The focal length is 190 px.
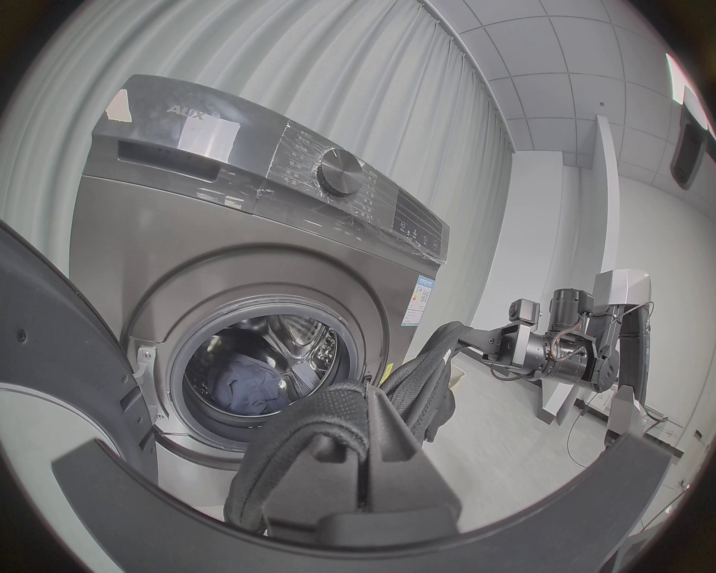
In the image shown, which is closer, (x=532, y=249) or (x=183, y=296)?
(x=183, y=296)

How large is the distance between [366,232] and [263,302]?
0.17 metres

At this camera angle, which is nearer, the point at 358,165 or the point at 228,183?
the point at 228,183

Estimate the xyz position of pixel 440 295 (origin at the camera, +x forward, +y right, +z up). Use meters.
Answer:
(1.528, 0.687, -0.082)

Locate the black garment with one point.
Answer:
(328, 428)

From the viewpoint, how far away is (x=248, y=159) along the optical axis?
156 mm

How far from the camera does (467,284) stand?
1.79 m

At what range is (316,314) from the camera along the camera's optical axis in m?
0.27

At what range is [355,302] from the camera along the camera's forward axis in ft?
1.01

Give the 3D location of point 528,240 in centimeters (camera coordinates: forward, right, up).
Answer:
(176.9, 200.3, 53.2)

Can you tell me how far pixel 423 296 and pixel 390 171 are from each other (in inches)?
30.47

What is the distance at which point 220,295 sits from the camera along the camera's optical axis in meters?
0.20

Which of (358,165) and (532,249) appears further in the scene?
(532,249)

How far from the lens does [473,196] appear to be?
1414 mm

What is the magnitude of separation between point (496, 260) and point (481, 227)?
673mm

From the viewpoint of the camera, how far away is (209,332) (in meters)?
0.19

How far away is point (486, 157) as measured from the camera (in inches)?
56.41

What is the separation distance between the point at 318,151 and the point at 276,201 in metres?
0.08
